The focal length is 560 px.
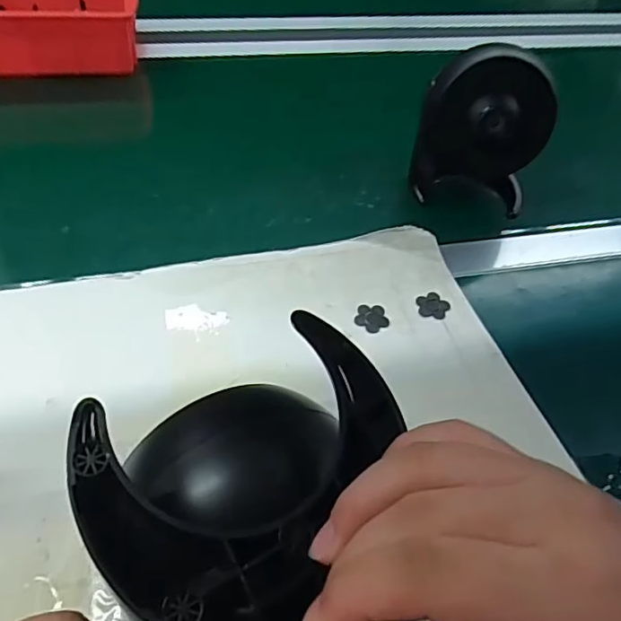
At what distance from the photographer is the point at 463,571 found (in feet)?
0.426

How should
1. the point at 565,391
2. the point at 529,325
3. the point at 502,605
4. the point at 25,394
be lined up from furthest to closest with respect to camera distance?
1. the point at 529,325
2. the point at 565,391
3. the point at 25,394
4. the point at 502,605

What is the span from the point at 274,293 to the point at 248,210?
0.359 feet

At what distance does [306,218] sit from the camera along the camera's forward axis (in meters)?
0.510

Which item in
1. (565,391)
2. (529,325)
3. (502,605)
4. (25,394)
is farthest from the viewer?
(529,325)

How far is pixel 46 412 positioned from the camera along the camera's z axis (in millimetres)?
351

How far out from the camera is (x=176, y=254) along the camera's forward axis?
0.469m

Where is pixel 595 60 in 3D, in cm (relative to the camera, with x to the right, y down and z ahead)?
(69.2, -60.7, 136.3)

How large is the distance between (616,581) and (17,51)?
27.91 inches

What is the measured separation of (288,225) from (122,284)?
6.09 inches

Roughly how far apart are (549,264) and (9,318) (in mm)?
443

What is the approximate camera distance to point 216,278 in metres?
0.445

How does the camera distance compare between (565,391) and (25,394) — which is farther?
(565,391)

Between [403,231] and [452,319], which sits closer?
[452,319]

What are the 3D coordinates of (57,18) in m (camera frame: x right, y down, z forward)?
(-0.271, -0.313, 0.601)

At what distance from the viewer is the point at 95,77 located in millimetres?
663

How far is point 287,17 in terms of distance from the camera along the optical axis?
0.871m

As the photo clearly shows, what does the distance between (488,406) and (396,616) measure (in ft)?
0.898

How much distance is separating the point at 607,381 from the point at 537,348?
2.08 inches

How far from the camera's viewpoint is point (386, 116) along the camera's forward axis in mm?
679

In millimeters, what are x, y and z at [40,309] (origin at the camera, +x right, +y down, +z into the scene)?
(-194, -1, 403)

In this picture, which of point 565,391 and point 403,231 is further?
point 403,231

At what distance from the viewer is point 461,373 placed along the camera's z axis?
40.3 cm
